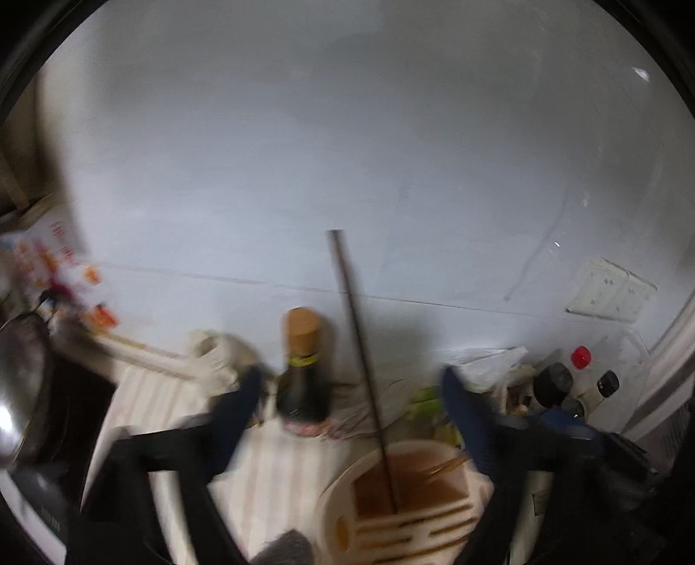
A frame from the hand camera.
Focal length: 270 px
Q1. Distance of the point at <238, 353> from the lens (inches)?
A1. around 14.8 inches

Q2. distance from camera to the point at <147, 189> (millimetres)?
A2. around 193 millimetres

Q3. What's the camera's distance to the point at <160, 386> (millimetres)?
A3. around 394 millimetres

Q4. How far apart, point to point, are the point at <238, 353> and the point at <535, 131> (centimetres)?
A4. around 45.5 centimetres

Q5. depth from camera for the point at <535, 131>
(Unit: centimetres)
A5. around 14.9 centimetres

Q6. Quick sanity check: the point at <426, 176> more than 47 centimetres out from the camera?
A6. no

